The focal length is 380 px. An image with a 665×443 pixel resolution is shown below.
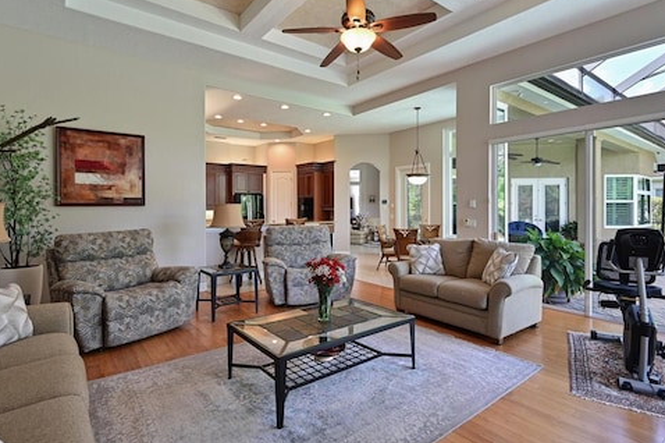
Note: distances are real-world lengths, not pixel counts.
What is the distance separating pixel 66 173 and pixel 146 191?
0.91 metres

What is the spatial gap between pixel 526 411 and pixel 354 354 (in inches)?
49.5

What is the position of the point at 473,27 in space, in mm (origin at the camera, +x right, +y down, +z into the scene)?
(1617, -2232, 4289)

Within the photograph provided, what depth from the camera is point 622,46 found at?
13.0 feet

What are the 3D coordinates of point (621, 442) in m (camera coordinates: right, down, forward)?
(1.63, 1.24, 2.20)

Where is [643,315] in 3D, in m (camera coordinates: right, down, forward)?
(2.35, 0.71, 2.92)

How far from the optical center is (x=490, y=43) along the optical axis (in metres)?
4.62

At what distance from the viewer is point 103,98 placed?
182 inches

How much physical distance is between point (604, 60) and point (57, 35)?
6216 mm

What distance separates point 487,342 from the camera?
367cm

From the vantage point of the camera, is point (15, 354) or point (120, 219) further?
point (120, 219)

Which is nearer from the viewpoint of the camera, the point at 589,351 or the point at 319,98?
the point at 589,351

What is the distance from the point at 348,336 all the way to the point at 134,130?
4.02 metres

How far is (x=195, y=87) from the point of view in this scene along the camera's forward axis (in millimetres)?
5359

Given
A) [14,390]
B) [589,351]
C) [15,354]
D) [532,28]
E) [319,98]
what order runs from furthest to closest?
[319,98] > [532,28] > [589,351] > [15,354] > [14,390]

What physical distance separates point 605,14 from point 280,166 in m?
8.44

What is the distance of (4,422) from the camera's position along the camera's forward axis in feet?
5.03

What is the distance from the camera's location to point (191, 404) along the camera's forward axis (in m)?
2.54

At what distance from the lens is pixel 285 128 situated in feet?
34.2

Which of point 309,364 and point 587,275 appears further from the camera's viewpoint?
point 587,275

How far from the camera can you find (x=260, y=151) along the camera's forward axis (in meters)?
11.3

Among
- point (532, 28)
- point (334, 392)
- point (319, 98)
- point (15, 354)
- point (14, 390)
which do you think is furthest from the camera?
point (319, 98)

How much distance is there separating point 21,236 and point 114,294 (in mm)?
1430
